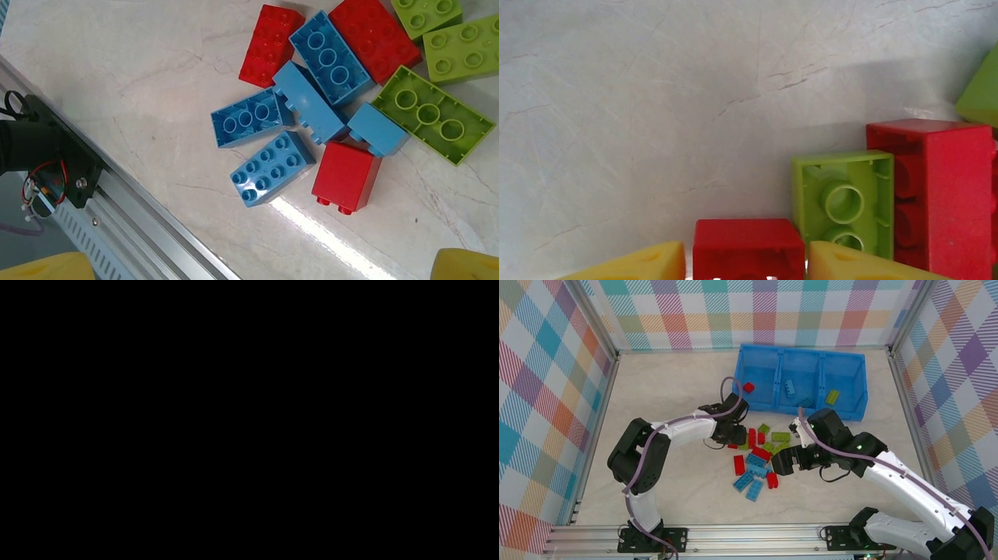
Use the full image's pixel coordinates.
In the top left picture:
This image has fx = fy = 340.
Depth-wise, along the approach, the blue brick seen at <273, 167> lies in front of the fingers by 15.6 cm.
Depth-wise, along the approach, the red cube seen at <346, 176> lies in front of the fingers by 12.1 cm.
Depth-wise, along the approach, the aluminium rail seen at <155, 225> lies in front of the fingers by 21.0 cm.
